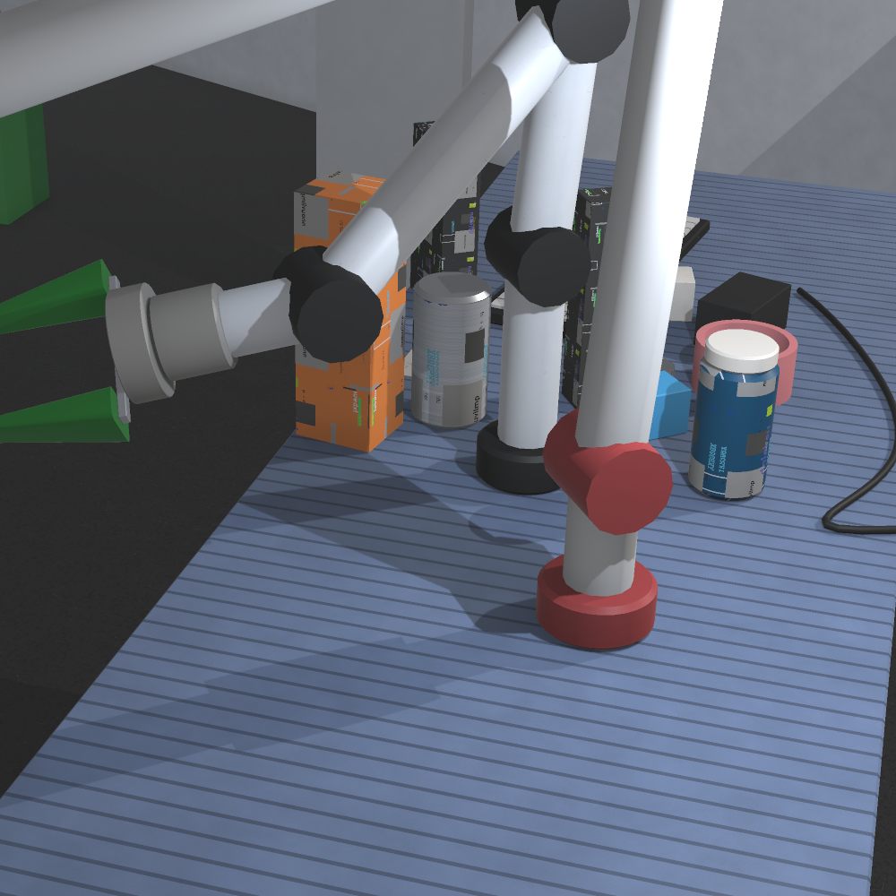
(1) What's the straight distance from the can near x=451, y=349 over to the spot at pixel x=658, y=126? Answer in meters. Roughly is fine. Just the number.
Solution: 0.4
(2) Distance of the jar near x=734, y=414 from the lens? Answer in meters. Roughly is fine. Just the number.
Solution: 1.4
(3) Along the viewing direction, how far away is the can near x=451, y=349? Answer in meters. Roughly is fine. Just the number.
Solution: 1.5
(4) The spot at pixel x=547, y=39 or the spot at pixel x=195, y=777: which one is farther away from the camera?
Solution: spot at pixel x=547, y=39
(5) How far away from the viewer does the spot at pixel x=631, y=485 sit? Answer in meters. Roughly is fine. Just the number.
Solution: 1.2
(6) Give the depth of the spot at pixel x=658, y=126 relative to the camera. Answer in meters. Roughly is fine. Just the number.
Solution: 1.1
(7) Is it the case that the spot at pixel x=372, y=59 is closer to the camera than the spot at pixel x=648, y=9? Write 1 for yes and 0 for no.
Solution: 0
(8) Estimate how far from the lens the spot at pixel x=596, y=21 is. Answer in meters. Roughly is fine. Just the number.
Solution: 1.2
